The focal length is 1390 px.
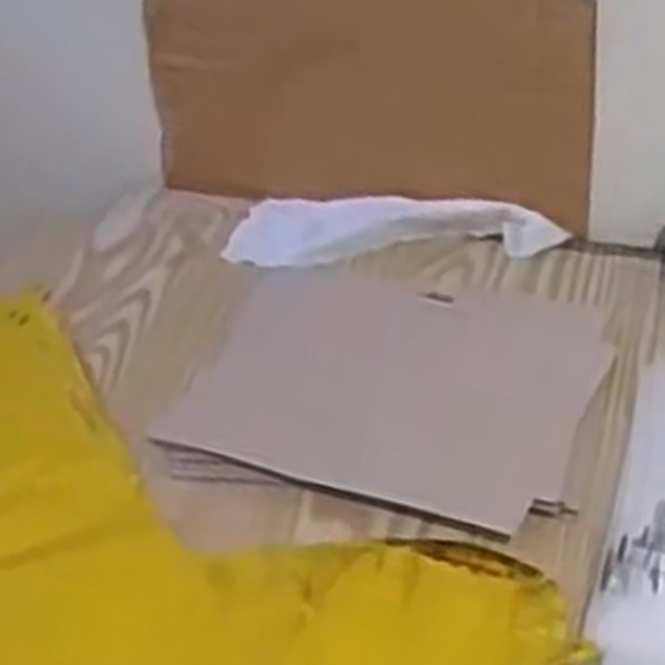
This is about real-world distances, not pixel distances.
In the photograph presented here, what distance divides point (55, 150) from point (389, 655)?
2.893ft

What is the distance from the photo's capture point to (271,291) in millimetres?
819

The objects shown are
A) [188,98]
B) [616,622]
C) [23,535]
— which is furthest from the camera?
[188,98]

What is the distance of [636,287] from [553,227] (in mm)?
72

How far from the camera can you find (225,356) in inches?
30.28

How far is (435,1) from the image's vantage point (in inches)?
31.69

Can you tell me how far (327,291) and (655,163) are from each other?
8.47 inches

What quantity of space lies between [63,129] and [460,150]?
60.2 centimetres

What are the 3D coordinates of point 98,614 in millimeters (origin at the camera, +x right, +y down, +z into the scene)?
(-98, 118, 601)

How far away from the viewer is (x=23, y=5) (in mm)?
1292

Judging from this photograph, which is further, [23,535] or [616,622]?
[23,535]

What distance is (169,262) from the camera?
85.7cm

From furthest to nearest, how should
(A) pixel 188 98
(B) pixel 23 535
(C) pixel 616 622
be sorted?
1. (A) pixel 188 98
2. (B) pixel 23 535
3. (C) pixel 616 622

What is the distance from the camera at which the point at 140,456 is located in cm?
70.1

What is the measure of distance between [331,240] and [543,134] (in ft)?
0.475

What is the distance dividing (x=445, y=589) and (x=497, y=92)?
1.133ft

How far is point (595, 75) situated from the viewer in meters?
0.802

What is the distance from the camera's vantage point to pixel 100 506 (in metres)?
0.670

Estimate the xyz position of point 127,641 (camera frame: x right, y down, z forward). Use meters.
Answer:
(-0.084, 0.126, 0.587)

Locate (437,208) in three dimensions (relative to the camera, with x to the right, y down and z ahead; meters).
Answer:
(0.065, -0.077, 0.855)

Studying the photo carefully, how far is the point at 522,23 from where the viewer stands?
31.28 inches

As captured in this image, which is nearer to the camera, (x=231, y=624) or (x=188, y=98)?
(x=231, y=624)
